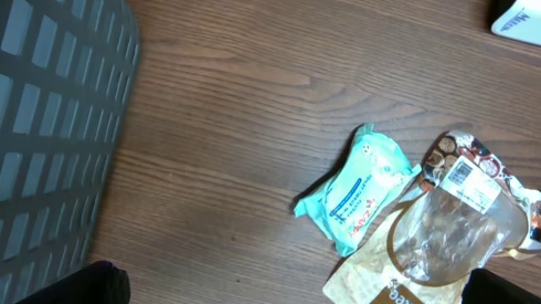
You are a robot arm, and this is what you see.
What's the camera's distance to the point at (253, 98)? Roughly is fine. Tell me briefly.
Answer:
Approximately 39 centimeters.
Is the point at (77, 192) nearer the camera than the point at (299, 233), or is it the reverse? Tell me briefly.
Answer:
Going with the point at (77, 192).
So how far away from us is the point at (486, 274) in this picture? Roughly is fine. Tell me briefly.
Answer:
Estimated at 8 centimeters.
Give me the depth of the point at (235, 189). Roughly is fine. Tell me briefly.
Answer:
Roughly 38 centimeters from the viewpoint.
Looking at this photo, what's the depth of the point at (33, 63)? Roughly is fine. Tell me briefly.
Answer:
Depth: 20 centimeters.
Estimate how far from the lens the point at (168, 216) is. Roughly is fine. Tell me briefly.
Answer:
About 38 centimeters from the camera.
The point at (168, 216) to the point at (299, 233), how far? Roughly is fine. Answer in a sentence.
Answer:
It's about 14 centimeters.
